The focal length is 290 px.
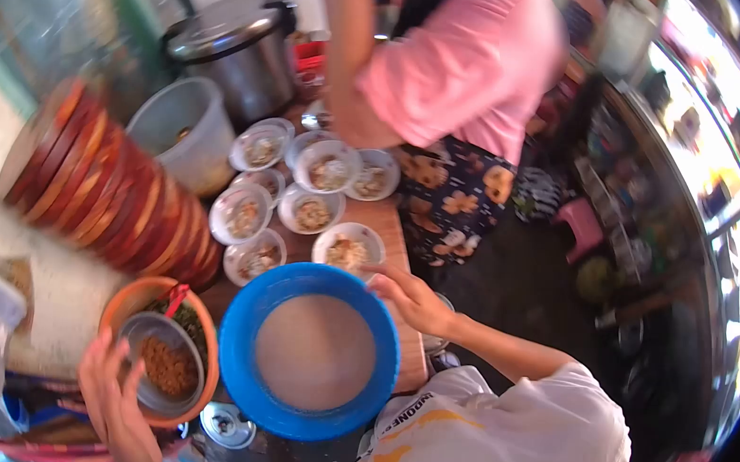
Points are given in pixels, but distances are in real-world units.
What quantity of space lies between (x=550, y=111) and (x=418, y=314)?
1.600 metres

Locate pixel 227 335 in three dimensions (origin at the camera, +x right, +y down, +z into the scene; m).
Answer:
(-0.283, 0.218, 0.516)

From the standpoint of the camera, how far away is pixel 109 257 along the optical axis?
369mm

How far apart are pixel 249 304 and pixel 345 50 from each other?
508 mm

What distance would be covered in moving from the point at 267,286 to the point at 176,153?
14.55 inches

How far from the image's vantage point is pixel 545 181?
155.6 cm

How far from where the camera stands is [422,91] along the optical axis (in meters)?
0.296

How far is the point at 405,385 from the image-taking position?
55.9 cm

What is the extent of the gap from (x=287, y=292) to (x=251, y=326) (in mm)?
116

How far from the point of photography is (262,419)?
0.447 meters

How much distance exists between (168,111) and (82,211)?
1.783 ft

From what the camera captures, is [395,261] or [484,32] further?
[395,261]

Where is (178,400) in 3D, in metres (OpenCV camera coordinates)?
(-0.362, 0.345, 0.407)

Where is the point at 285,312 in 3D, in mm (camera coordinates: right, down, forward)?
(-211, 211, 699)

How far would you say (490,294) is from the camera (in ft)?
5.000

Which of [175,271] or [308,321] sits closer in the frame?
[175,271]

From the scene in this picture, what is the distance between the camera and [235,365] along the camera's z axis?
0.513 m

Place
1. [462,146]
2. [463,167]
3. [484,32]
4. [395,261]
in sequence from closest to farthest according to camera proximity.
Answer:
[484,32] < [462,146] < [463,167] < [395,261]

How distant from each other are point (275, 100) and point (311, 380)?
82.8 centimetres

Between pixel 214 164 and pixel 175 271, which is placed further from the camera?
pixel 214 164

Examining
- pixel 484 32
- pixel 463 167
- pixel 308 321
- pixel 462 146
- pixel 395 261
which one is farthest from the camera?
pixel 395 261

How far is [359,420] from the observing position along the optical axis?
447mm

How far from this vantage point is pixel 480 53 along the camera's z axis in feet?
0.825
